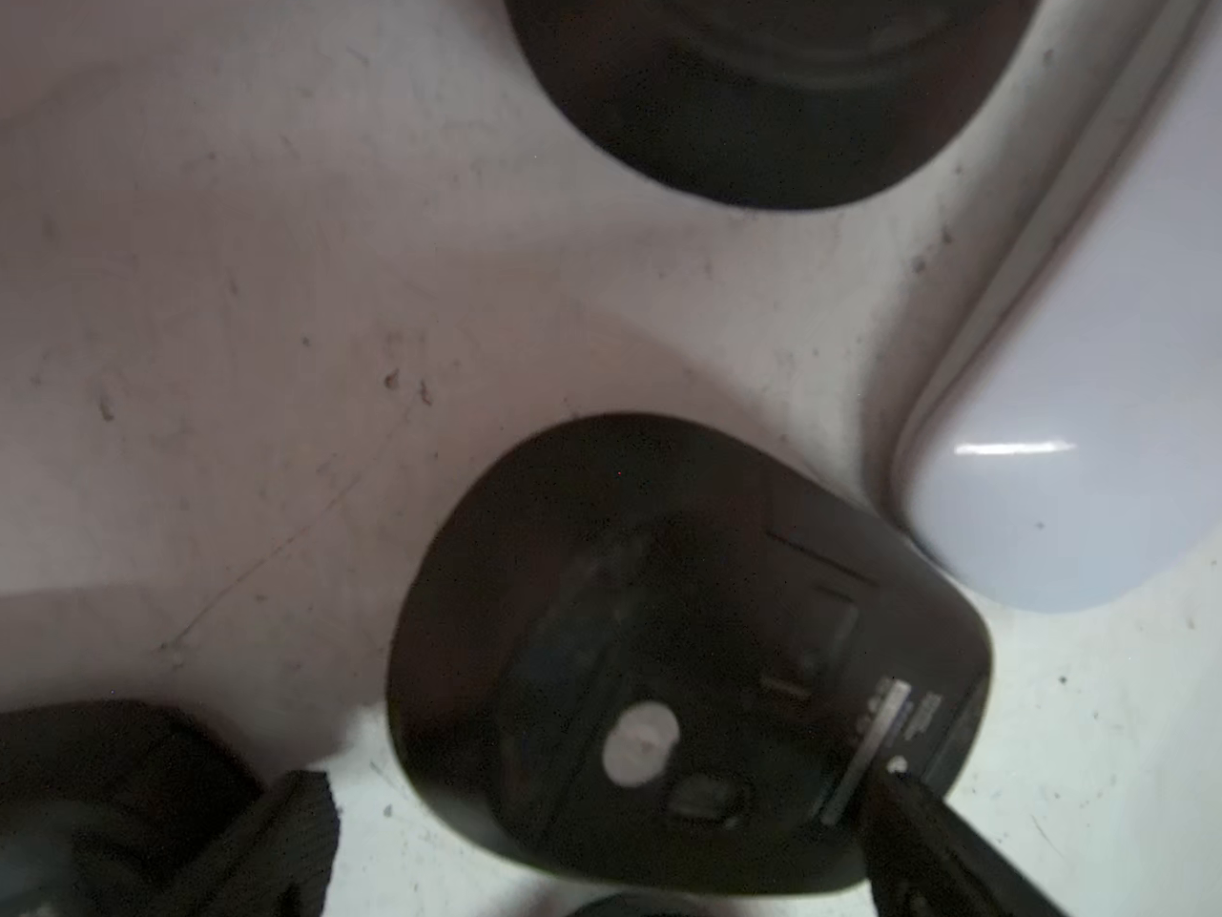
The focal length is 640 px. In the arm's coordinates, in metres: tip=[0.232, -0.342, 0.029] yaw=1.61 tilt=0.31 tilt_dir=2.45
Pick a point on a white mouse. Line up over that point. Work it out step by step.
White mouse: at (1221, 262)
Where the gripper would land: (594, 810)
Gap right in the image ≈ 0.090 m
Gap up in the image ≈ 0.074 m
Image right, in the arm's axes = (cos(yaw), sin(yaw)) = (cos(1.61), sin(1.61)) = (-0.039, 0.999)
Image up, in the arm's axes = (-sin(yaw), cos(yaw)) = (-0.999, -0.039)
Move = gap right × image right + gap up × image up = 0.090 × (-0.039, 0.999) + 0.074 × (-0.999, -0.039) = (-0.077, 0.087) m
Target = tip + move = (0.232, -0.342) + (-0.077, 0.087) = (0.155, -0.255) m
Distance to move = √((-0.077)² + 0.087²) = 0.116 m
Lined up before moving (within 0.02 m)? 0.116 ≥ 0.02, so no
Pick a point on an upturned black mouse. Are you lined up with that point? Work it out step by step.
Upturned black mouse: at (674, 658)
Where the gripper would land: (594, 810)
Gap right in the image ≈ 0.008 m
Gap up in the image ≈ 0.030 m
Image right, in the arm's axes = (cos(yaw), sin(yaw)) = (cos(1.61), sin(1.61)) = (-0.039, 0.999)
Image up, in the arm's axes = (-sin(yaw), cos(yaw)) = (-0.999, -0.039)
Move = gap right × image right + gap up × image up = 0.008 × (-0.039, 0.999) + 0.030 × (-0.999, -0.039) = (-0.030, 0.007) m
Target = tip + move = (0.232, -0.342) + (-0.030, 0.007) = (0.202, -0.335) m
Distance to move = √((-0.030)² + 0.007²) = 0.031 m
Lined up (within 0.02 m)? 0.031 ≥ 0.02, so no
